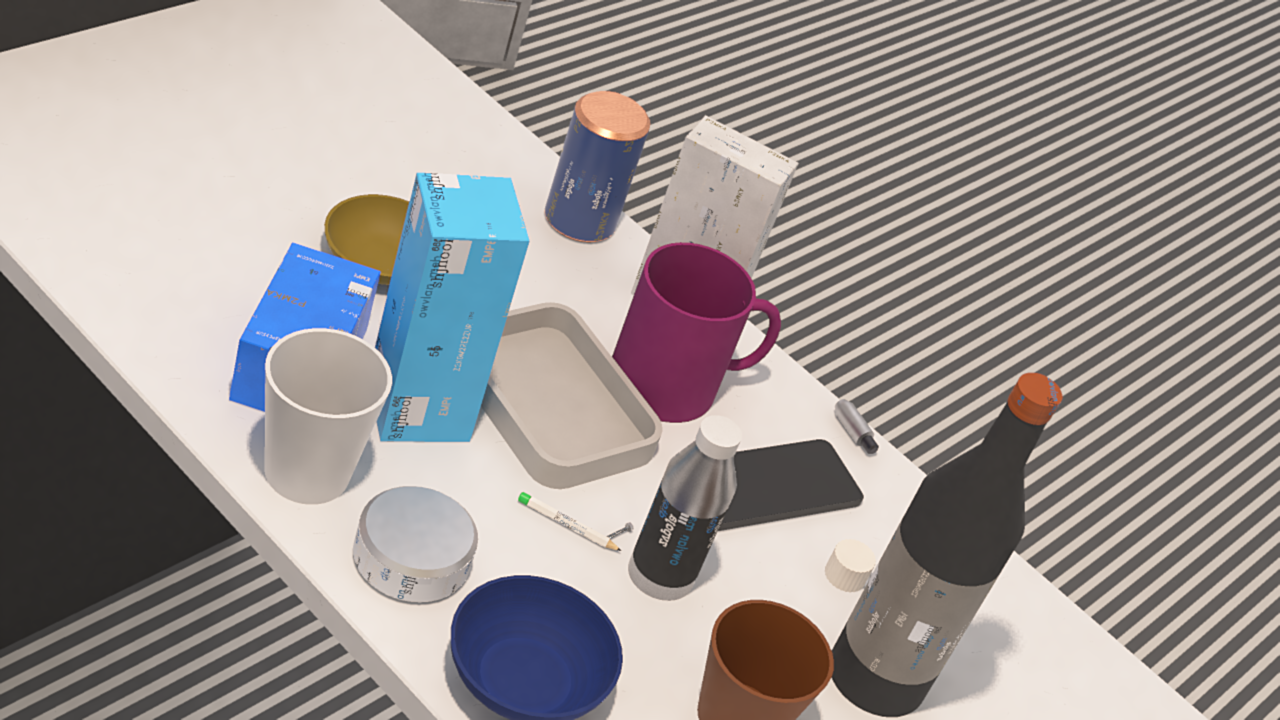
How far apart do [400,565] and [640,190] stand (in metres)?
1.981

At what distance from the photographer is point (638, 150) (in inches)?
63.96

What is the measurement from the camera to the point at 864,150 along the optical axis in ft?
11.528

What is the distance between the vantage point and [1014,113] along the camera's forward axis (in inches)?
147.62

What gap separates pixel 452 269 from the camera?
1.333 m

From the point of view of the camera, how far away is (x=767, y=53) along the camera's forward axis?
366.7 cm

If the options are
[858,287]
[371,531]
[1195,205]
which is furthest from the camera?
[1195,205]

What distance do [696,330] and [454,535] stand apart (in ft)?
0.855

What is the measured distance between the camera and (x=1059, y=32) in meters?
4.036

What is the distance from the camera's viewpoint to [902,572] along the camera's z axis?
129.9 cm

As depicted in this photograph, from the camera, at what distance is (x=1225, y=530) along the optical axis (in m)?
3.008

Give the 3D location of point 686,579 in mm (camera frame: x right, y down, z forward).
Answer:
(34, 160, 1392)

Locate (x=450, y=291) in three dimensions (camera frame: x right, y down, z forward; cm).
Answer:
(-13.4, -4.8, 134.8)

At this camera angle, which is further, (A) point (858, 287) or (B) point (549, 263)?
(A) point (858, 287)

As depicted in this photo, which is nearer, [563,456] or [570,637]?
[570,637]

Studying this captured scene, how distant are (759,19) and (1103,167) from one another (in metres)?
0.728

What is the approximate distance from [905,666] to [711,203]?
0.426 meters
